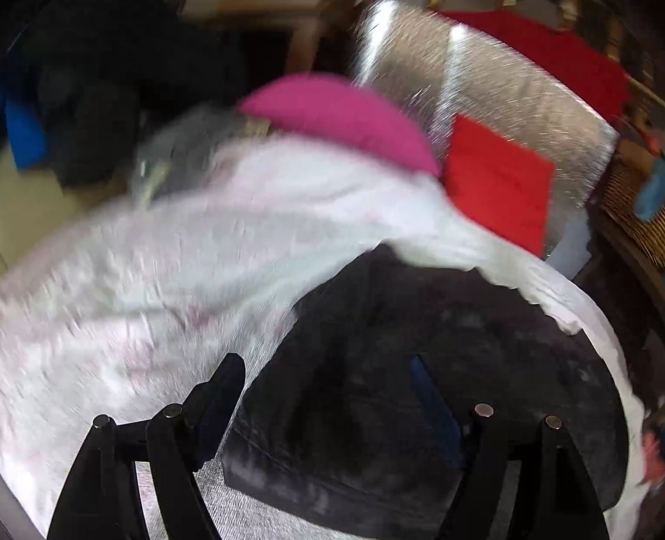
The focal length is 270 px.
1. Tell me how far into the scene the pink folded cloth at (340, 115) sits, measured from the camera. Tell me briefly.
Around 16.7in.
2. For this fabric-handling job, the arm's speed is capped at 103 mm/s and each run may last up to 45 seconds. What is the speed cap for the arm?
The arm's speed is capped at 103 mm/s.
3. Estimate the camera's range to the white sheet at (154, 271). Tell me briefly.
10.7in from the camera.
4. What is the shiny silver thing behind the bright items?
It looks like a sheet of reflective foil material.
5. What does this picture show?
It shows a black two-fingered gripper over dark fabric on a whitish cloth, with pink, red and silver items behind.
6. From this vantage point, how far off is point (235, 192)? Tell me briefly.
Looks like 17.8in.
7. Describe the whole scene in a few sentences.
A dark piece of fabric lies spread on a pale, wrinkled cloth, with the two black gripper fingers reaching in over it. Behind it are a rounded magenta item, a flat red item and a shiny silver sheet. The surroundings are cluttered, with dark fabric on the left and a woven basket-like object on the right.
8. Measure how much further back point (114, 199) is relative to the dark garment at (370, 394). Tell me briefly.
Around 7.0in, I think.
